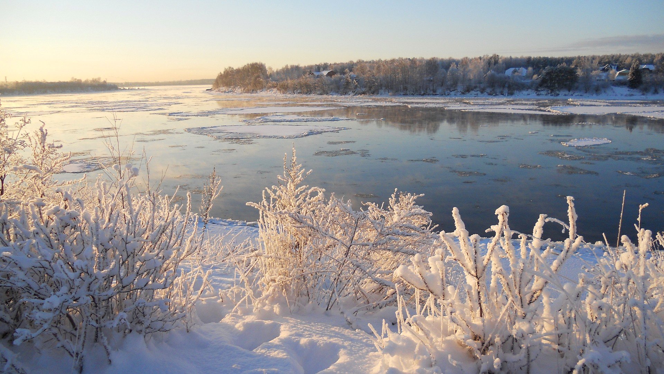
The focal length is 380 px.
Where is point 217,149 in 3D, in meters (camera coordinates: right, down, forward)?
(-4.51, -1.47, 15.04)

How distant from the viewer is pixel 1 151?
3.00 m

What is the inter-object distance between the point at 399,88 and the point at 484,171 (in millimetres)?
51167

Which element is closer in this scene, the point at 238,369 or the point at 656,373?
the point at 656,373

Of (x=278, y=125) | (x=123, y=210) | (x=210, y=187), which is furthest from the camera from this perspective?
(x=278, y=125)

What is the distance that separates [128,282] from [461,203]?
7969mm

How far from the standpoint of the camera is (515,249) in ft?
21.1

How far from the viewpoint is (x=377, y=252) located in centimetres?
347

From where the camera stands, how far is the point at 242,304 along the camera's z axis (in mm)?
2889

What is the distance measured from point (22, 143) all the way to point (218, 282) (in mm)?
2244

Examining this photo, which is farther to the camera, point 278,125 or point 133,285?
point 278,125

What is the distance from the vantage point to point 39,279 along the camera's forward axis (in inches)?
81.4

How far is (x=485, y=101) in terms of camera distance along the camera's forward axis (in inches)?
1608

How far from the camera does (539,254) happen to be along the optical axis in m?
1.66

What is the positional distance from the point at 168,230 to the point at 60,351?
929mm

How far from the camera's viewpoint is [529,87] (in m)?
54.9

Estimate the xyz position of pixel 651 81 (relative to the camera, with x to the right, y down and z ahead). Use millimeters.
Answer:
(40041, -13217, 47844)

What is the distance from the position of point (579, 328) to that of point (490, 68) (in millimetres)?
76412

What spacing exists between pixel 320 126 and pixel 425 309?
61.0 ft

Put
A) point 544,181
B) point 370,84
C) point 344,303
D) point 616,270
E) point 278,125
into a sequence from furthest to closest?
point 370,84 → point 278,125 → point 544,181 → point 344,303 → point 616,270

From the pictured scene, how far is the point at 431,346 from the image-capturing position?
1.72m

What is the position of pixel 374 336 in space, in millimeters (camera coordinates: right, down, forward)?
(276, 971, 2480)
